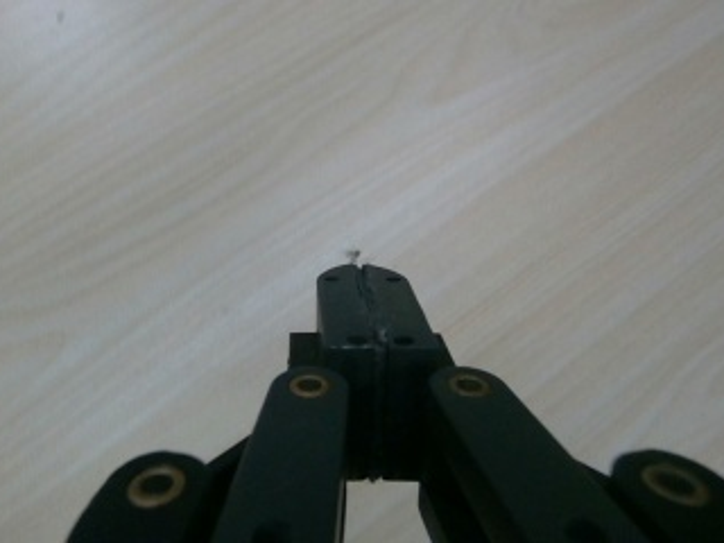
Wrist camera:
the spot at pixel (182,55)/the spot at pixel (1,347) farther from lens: spot at pixel (182,55)
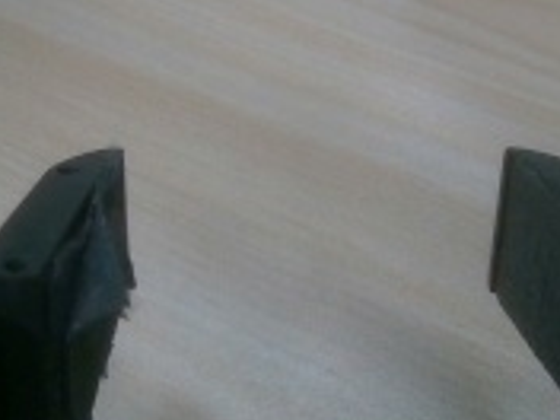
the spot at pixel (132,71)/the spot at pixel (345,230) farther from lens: spot at pixel (132,71)
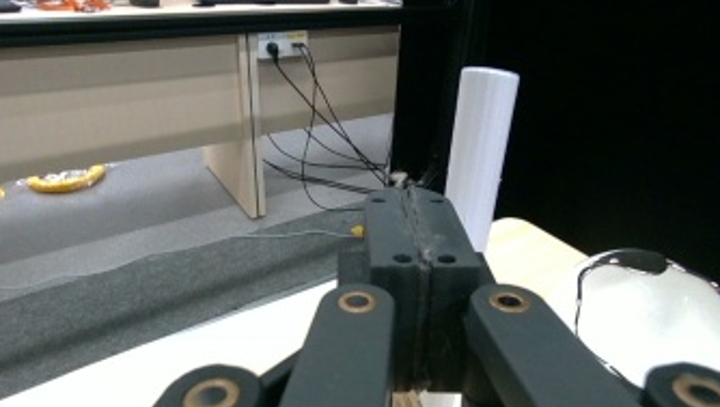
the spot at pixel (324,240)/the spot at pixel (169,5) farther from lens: spot at pixel (324,240)
